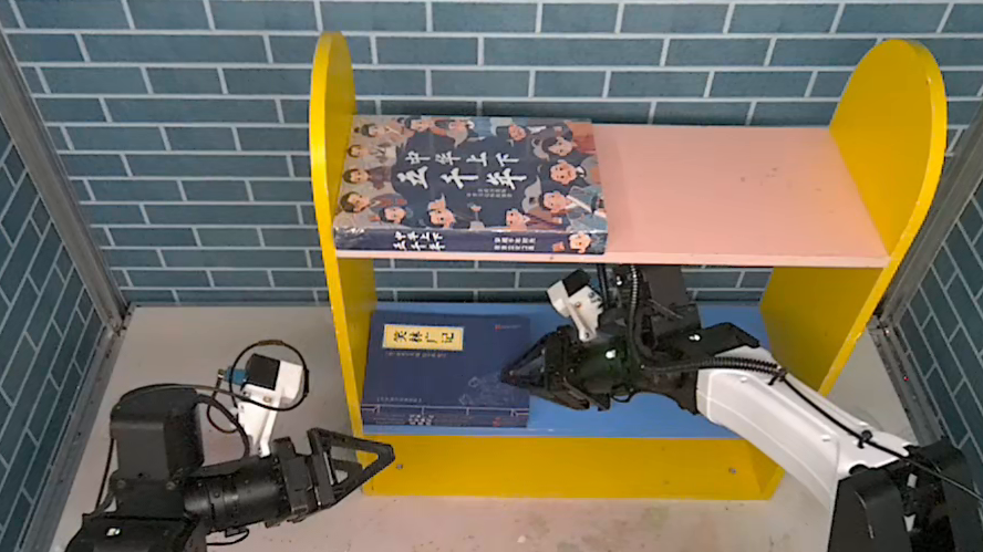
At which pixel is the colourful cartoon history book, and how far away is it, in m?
(411, 184), 0.736 m
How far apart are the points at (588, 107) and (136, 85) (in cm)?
56.2
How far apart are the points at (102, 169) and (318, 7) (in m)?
0.396
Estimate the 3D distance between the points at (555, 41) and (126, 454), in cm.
67.9
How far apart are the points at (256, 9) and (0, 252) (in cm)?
43.2
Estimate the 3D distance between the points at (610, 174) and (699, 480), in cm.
43.8
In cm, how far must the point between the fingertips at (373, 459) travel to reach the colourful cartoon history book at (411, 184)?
25.4
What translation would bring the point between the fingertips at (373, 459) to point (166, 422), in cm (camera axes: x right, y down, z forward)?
-13.6, -4.3, -14.8
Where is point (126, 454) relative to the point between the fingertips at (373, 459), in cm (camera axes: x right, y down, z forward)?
-16.5, -1.9, -15.1
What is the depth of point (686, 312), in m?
0.778
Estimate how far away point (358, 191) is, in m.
0.726
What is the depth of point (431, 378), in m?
0.932
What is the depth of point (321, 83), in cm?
66.5
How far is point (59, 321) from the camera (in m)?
1.143
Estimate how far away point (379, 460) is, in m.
0.711
